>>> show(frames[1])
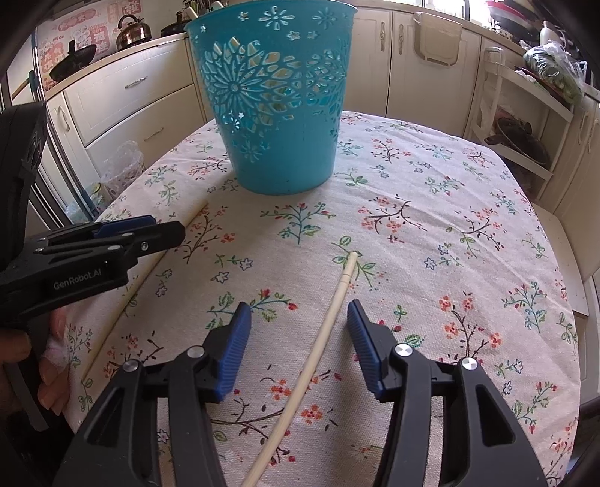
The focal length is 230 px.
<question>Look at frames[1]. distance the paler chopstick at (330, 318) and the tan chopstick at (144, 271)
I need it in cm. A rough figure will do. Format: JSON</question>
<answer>{"estimate_cm": 14}</answer>
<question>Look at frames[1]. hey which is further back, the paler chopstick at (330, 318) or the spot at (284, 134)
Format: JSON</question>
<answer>{"estimate": "spot at (284, 134)"}</answer>
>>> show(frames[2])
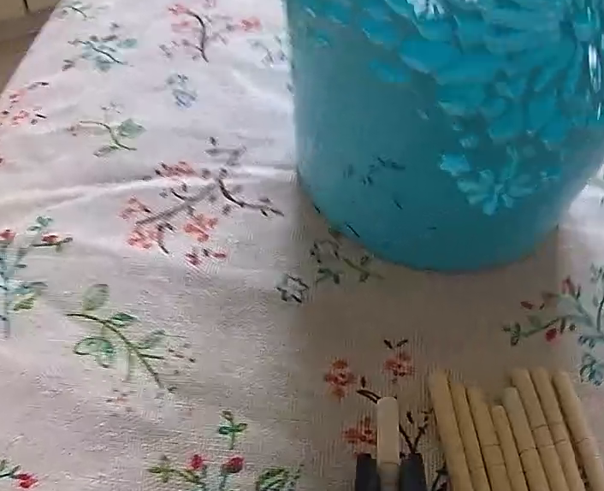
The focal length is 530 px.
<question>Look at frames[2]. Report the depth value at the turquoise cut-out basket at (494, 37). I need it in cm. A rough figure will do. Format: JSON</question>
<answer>{"estimate_cm": 9}</answer>
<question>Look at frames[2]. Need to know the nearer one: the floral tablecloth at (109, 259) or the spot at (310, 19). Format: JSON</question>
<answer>{"estimate": "spot at (310, 19)"}</answer>
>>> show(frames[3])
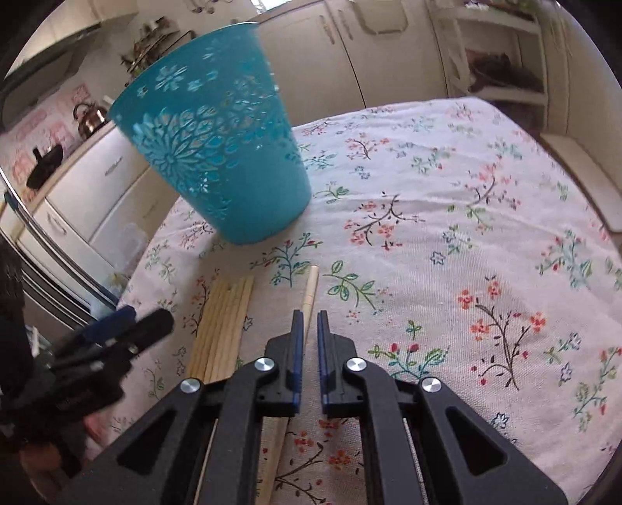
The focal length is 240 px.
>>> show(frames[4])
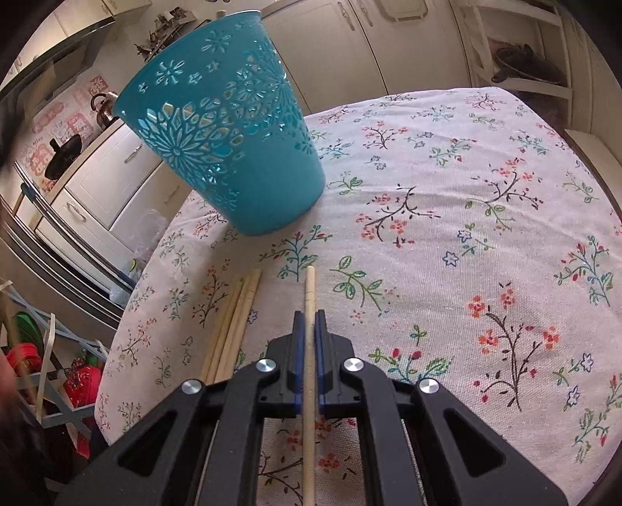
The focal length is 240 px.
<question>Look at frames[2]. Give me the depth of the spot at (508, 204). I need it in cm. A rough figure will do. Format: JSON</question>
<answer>{"estimate_cm": 14}</answer>
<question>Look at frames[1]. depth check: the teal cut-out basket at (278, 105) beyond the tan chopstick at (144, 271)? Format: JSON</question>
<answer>{"estimate": false}</answer>
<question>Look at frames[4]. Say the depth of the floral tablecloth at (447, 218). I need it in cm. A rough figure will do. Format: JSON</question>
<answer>{"estimate_cm": 13}</answer>
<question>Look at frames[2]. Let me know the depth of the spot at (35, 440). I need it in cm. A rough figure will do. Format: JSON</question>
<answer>{"estimate_cm": 13}</answer>
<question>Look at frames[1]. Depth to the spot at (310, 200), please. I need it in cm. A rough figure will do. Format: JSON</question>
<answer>{"estimate_cm": 19}</answer>
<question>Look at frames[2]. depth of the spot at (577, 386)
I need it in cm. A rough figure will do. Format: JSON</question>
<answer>{"estimate_cm": 14}</answer>
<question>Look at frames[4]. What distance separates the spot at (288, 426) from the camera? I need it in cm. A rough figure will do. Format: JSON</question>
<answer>{"estimate_cm": 10}</answer>
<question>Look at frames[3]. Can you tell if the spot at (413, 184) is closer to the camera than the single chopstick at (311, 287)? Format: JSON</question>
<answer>{"estimate": false}</answer>
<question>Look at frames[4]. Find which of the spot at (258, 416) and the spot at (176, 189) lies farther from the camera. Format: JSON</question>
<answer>{"estimate": "spot at (176, 189)"}</answer>
